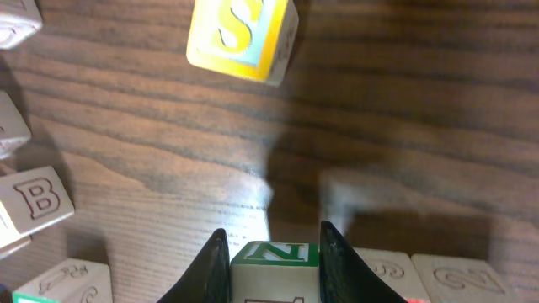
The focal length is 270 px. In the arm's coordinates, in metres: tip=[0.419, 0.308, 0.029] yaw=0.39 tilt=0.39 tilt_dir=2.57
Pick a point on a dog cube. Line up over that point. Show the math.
Dog cube: pixel (21, 22)
Spot straight below the gripper: (266, 250)
Error right in the image ~ -0.127 m
Error up in the image ~ 0.092 m
Image right, in the arm's axes = (cos(yaw), sin(yaw)) = (cos(0.39), sin(0.39)) = (0.925, 0.380)
Image up, in the arm's axes = (-sin(yaw), cos(yaw)) = (-0.380, 0.925)
Move = error right * image right + error up * image up = -0.127 * (0.925, 0.380) + 0.092 * (-0.380, 0.925) = (-0.152, 0.037) m
Target = tip + move = (0.419, 0.308) + (-0.152, 0.037) = (0.267, 0.345) m
Length of the move = sqrt((-0.152)**2 + 0.037**2) = 0.156 m
Lined up before moving (within 0.02 m)? 0.156 >= 0.02, so no
